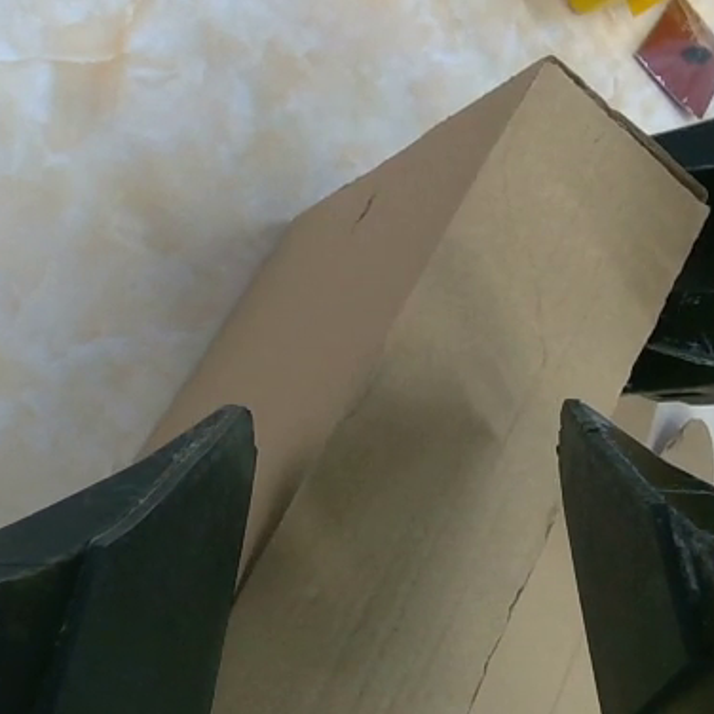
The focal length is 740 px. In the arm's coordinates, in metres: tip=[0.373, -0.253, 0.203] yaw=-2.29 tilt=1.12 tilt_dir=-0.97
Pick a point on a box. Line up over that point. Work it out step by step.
Box: at (479, 283)
Spot straight below the gripper: (396, 423)
Error right in the image ≈ 0.018 m
Error up in the image ≈ 0.031 m
Image right, in the arm's axes = (cos(yaw), sin(yaw)) = (cos(-2.29), sin(-2.29)) = (-0.659, -0.752)
Image up, in the arm's axes = (-sin(yaw), cos(yaw)) = (0.752, -0.659)
Move = error right * image right + error up * image up = 0.018 * (-0.659, -0.752) + 0.031 * (0.752, -0.659) = (0.011, -0.034) m
Goal = tip + move = (0.373, -0.253) + (0.011, -0.034) = (0.384, -0.287) m
Length of the move = sqrt(0.011^2 + (-0.034)^2) = 0.036 m
Lined up before the move (within 0.02 m)? 0.036 >= 0.02, so no
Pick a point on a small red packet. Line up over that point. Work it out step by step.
Small red packet: at (682, 56)
Spot straight below the gripper: (396, 423)
Error right in the image ≈ 0.286 m
Error up in the image ≈ 0.250 m
Image right, in the arm's axes = (cos(yaw), sin(yaw)) = (cos(-2.29), sin(-2.29)) = (-0.659, -0.752)
Image up, in the arm's axes = (-sin(yaw), cos(yaw)) = (0.752, -0.659)
Move = error right * image right + error up * image up = 0.286 * (-0.659, -0.752) + 0.250 * (0.752, -0.659) = (0.000, -0.380) m
Goal = tip + move = (0.373, -0.253) + (0.000, -0.380) = (0.373, -0.633) m
Length of the move = sqrt(0.000^2 + (-0.380)^2) = 0.380 m
Lined up before the move (within 0.02 m)? 0.380 >= 0.02, so no
